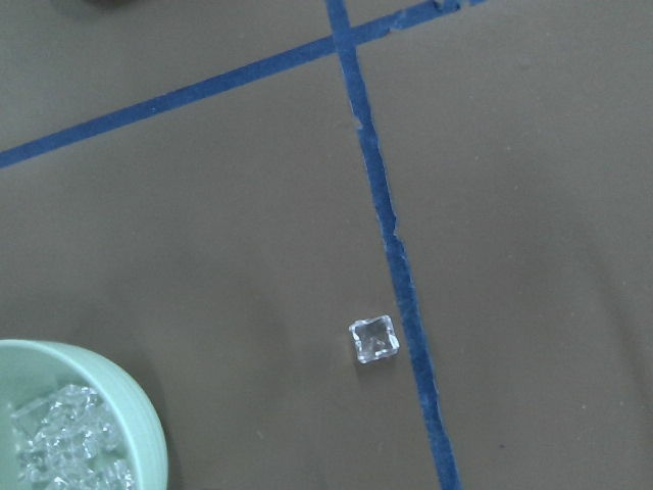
What's the z-distance of pixel column 53, row 338 from the camera?
Answer:
Around 28.4 centimeters.
What is the depth value of pixel column 620, row 168?
Answer:
Around 21.4 centimeters.
What is the depth value of pixel column 206, row 233?
Answer:
Around 26.2 centimeters.
in the picture how much farther away pixel column 57, row 133 is than pixel column 540, row 467
Answer:
Around 7.0 centimeters.
